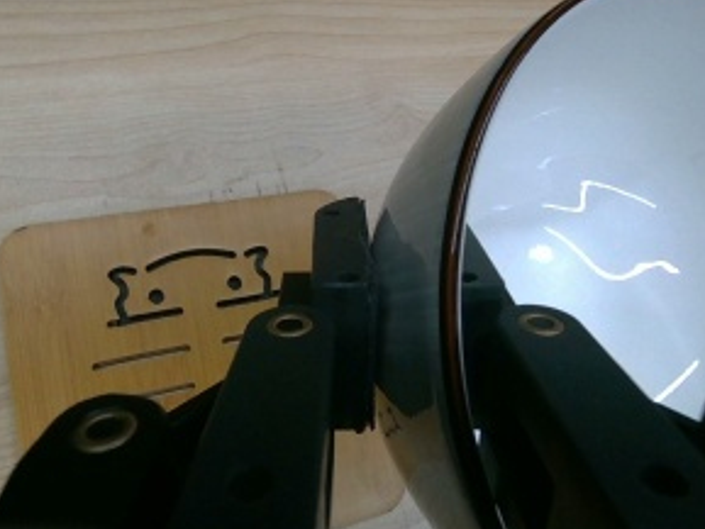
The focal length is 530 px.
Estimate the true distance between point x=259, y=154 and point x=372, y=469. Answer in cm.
~14.4 cm

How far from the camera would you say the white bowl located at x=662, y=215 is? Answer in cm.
~16.8 cm

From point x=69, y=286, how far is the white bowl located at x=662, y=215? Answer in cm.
~21.1 cm

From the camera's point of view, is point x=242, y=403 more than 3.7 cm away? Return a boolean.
true

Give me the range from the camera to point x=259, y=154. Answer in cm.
~23.7 cm

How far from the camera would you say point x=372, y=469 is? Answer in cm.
~22.0 cm

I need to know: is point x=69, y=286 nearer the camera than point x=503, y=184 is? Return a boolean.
false

